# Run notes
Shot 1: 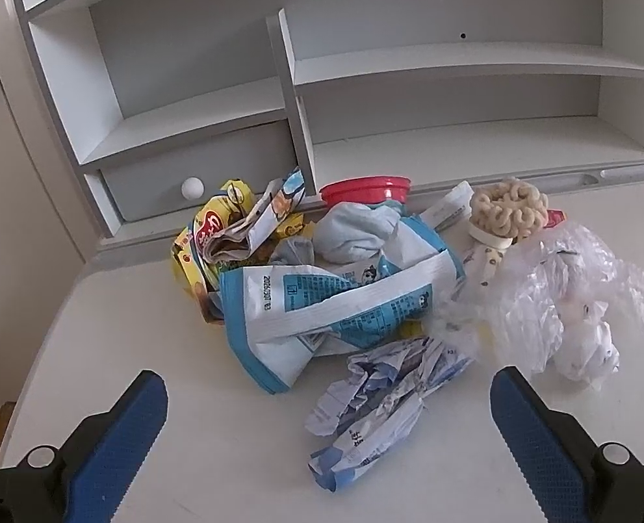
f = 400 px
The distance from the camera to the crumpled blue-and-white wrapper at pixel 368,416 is 20.6 cm.
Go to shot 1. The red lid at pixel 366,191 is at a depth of 33.4 cm.
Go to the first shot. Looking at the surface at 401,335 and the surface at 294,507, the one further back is the surface at 401,335.
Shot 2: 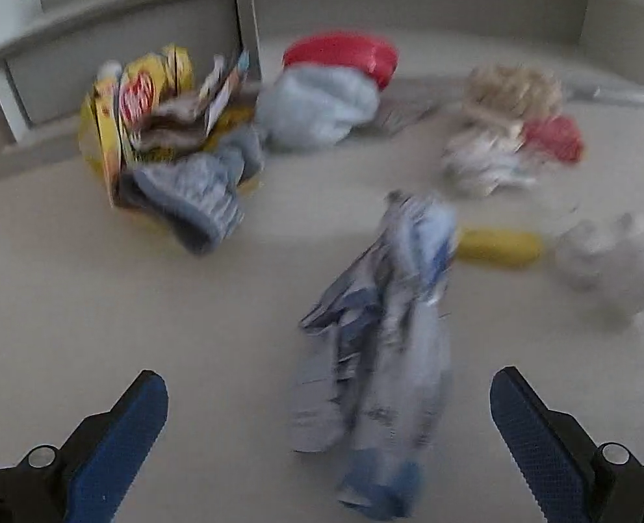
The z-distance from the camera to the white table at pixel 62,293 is 21.1 cm.
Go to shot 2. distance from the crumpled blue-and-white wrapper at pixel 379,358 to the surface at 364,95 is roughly 19.1 cm
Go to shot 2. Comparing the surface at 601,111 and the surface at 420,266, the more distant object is the surface at 601,111.
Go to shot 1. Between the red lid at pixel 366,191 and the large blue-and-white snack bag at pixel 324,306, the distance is 14.1 cm.
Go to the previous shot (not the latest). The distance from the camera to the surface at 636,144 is 42.6 cm.
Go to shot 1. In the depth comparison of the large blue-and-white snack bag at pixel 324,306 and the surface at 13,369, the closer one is the large blue-and-white snack bag at pixel 324,306.
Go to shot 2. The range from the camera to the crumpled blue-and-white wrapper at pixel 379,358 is 14.8 cm.
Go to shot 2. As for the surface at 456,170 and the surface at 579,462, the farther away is the surface at 456,170.
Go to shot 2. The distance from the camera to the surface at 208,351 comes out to 18.3 cm.
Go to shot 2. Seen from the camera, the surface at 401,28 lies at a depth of 42.8 cm.
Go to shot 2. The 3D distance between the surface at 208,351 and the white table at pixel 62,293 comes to 11.4 cm.
